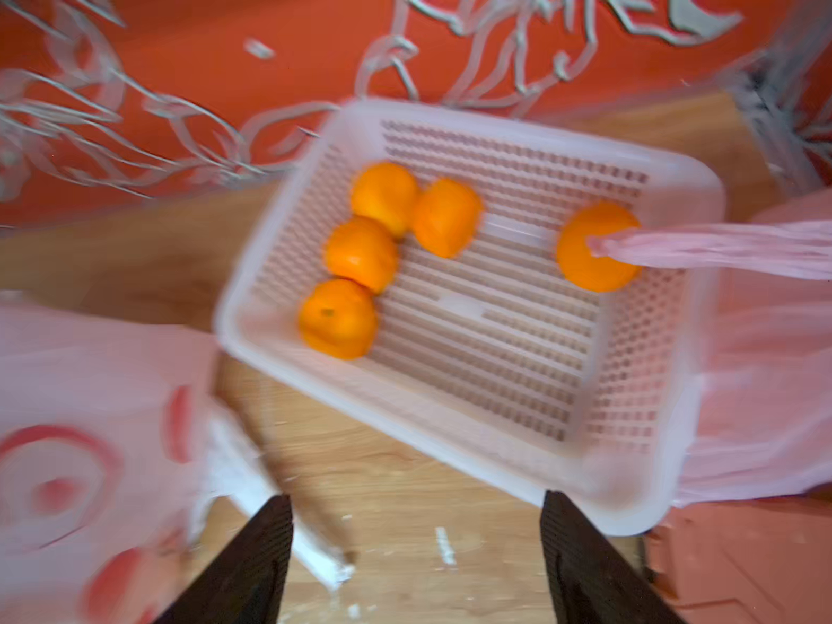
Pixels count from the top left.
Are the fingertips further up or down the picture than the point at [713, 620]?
Up.
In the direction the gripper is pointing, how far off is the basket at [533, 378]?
Approximately 0.214 m.
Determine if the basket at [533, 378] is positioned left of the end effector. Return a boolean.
false
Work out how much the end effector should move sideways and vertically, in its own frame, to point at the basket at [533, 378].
Right: 0.107 m; down: 0.117 m.
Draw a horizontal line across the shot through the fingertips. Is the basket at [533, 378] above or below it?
Above.
